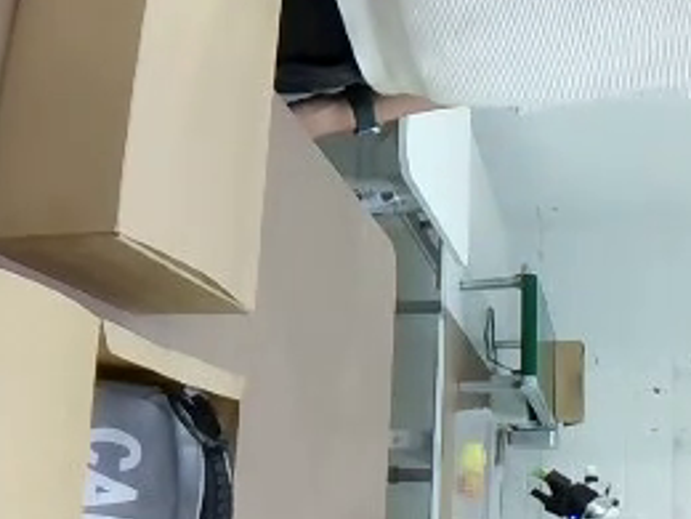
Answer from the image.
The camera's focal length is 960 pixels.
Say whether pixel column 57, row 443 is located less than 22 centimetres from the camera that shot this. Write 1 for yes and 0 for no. 0
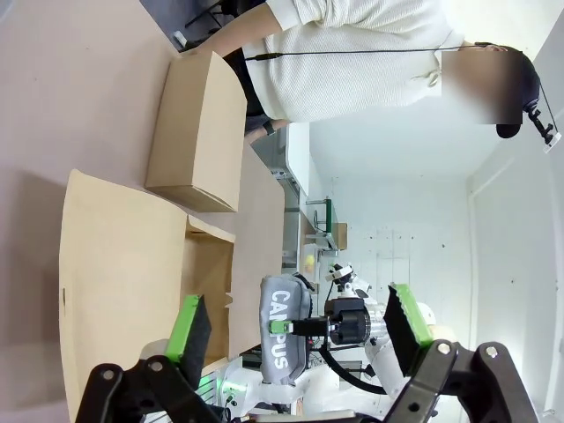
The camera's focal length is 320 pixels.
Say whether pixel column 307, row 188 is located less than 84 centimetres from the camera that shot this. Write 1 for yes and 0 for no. 0
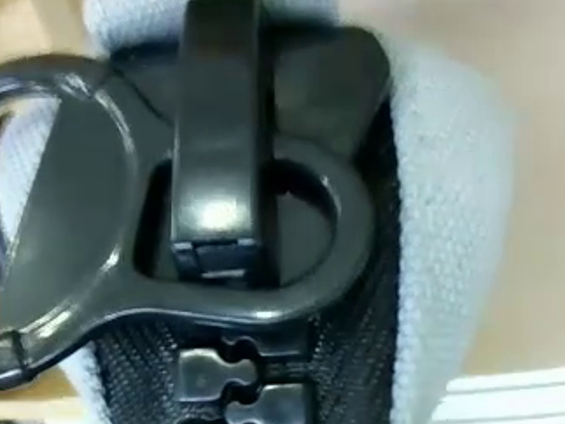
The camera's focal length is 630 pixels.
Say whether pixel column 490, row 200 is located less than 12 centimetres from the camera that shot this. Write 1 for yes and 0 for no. 1
